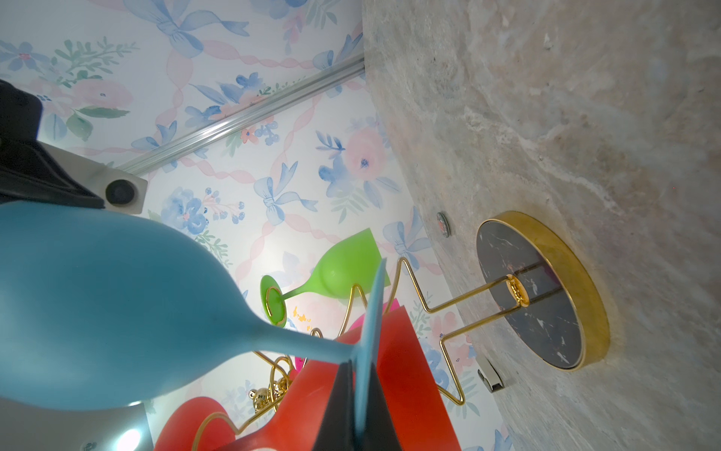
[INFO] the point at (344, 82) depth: 75.6 centimetres.
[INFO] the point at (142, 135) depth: 69.0 centimetres.
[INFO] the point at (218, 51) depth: 56.0 centimetres.
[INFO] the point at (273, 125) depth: 77.0 centimetres.
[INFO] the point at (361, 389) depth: 7.6 centimetres.
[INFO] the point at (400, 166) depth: 69.0 centimetres.
